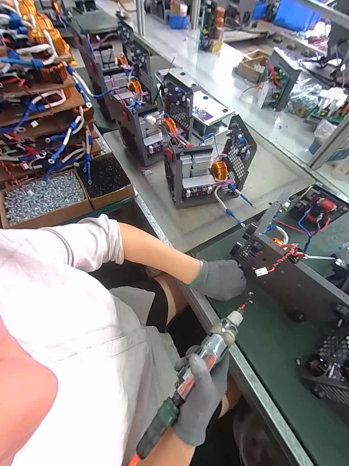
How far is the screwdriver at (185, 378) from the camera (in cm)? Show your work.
Edges: (251, 294), (129, 464)
Actual size parallel to the image plane ≈ 35.7 cm
Size in the image = √((251 − 129)² + (464 − 294)²) = 209 px
Focal length ≈ 190 px
Distance from the camera = focal length × actual size / size in the image = 190 × 35.7 / 209 = 32.5 cm
